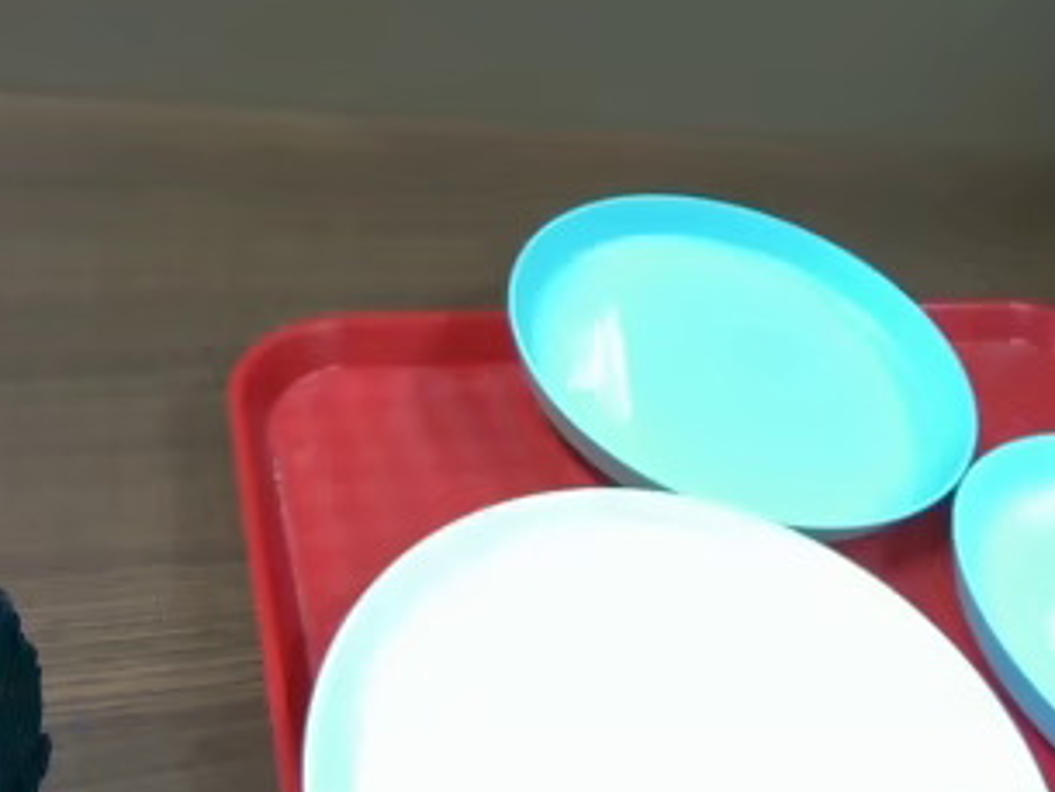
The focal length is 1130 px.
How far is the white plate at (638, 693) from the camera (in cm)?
31.1
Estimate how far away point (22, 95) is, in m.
0.56
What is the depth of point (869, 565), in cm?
37.8
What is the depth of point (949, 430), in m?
0.42
